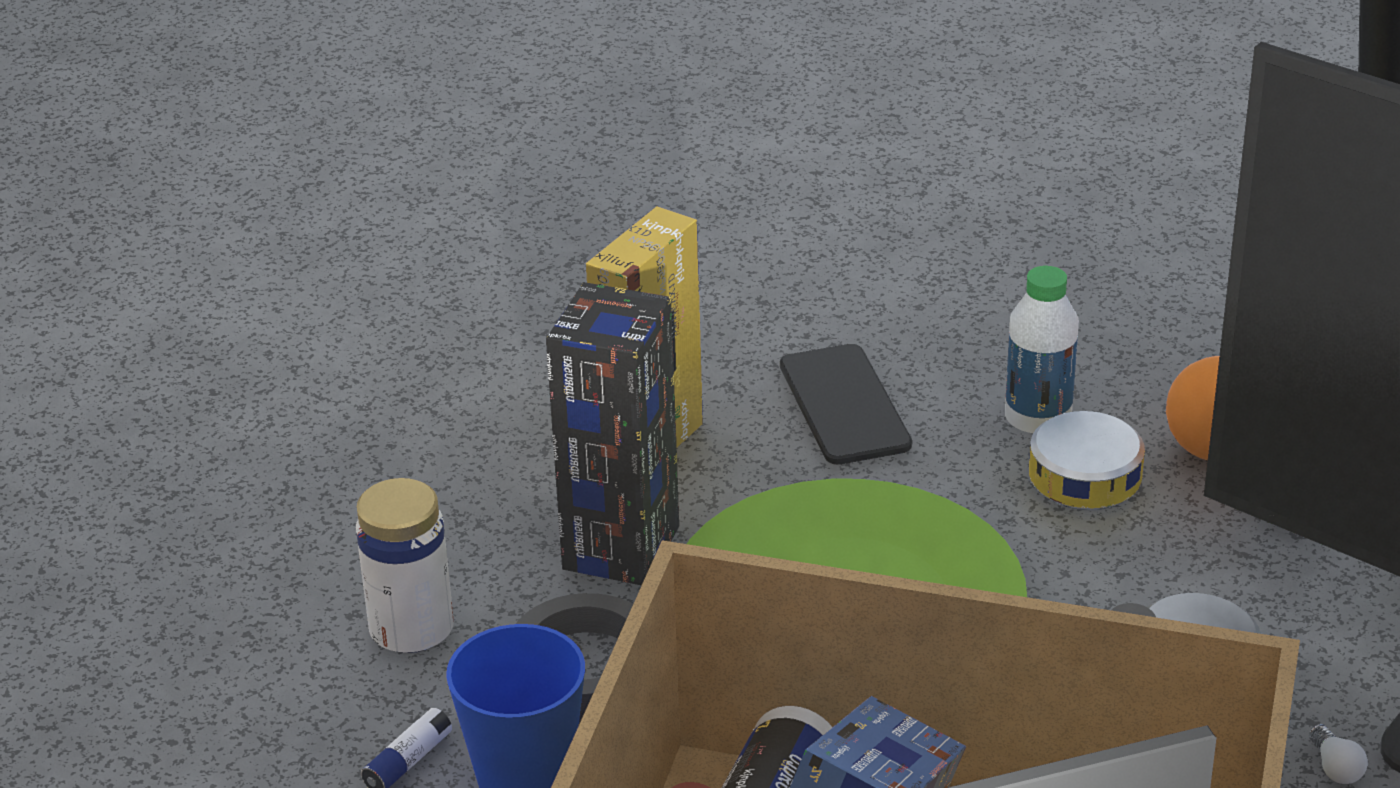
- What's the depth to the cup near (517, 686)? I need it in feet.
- 6 ft
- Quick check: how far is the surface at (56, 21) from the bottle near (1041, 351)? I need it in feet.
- 4 ft
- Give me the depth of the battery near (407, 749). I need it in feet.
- 6 ft
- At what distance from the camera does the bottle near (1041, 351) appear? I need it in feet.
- 7 ft
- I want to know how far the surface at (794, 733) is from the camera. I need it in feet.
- 5 ft
